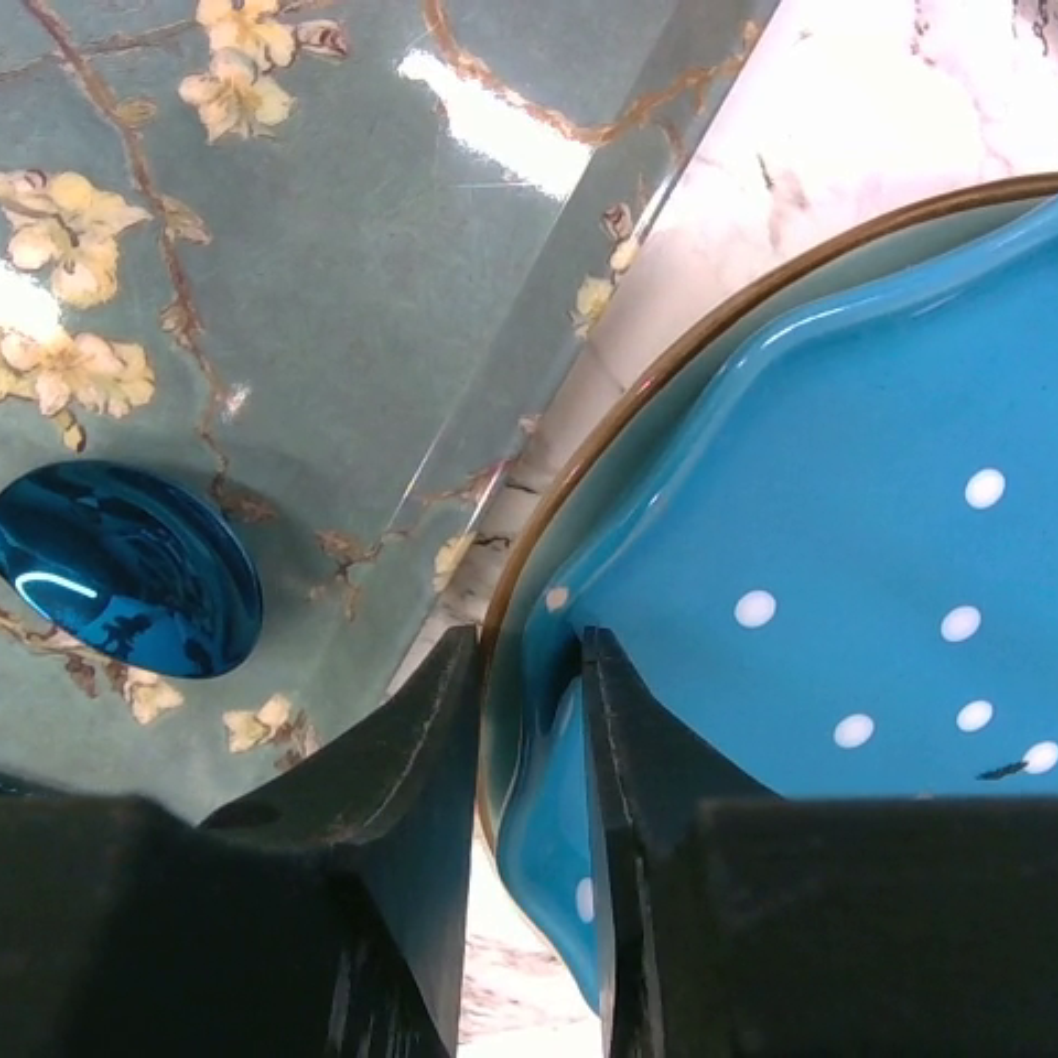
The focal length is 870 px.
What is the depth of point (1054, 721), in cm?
18.8
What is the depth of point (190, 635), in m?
0.140
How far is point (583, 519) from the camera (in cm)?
13.8
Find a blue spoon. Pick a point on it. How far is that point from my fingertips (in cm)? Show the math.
Where the fingertips would meet: pixel (532, 648), depth: about 14.9 cm
Blue spoon: pixel (104, 545), depth: about 13.7 cm
Ahead = object depth - fingertip depth = 13.7 - 14.9 = -1.2 cm
Right of the fingertips: about -6.8 cm
Down from the fingertips: about -1.8 cm
Straight-line distance = sqrt(ahead^2 + right^2 + down^2) = sqrt((-1.2)^2 + (-6.8)^2 + (-1.8)^2) = 7.1 cm
